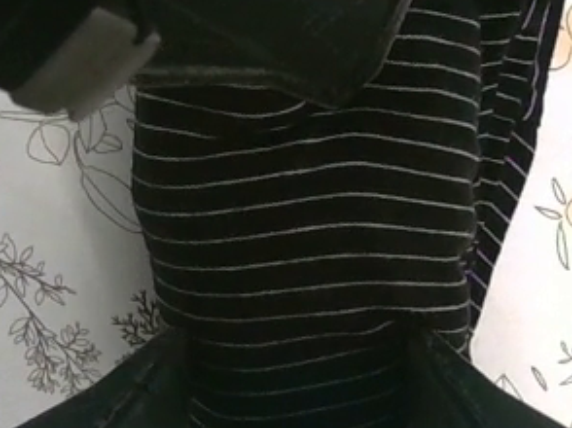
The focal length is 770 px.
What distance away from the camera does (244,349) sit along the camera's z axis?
14.1cm

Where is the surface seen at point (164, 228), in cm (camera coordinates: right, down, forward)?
(-2.2, 0.3, 14.0)

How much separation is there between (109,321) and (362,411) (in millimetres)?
65

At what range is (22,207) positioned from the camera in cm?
16.9

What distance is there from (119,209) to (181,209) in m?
0.038

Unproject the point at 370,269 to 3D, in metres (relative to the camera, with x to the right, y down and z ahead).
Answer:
(0.015, 0.010, 0.138)

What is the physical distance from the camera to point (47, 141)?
0.547 ft

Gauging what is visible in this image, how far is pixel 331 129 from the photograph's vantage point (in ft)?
0.441

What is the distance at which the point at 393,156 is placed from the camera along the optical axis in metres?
0.136

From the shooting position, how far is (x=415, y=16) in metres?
0.135

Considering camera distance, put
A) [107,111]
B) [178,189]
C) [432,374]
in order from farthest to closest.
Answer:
[107,111] > [178,189] > [432,374]

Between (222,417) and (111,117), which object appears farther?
(111,117)

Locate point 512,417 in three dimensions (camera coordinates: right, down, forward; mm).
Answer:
(29, 26, 95)

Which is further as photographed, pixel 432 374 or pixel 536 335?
pixel 536 335

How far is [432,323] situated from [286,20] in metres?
0.069

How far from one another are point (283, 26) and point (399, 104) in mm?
40

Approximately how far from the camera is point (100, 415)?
9.7 centimetres

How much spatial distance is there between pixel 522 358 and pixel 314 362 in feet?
0.231

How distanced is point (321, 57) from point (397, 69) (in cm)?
2.6

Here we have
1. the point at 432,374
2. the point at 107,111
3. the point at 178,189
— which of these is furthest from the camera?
the point at 107,111

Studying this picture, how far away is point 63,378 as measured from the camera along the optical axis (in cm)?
17.8

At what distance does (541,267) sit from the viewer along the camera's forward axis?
0.182m

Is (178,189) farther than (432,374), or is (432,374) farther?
(178,189)
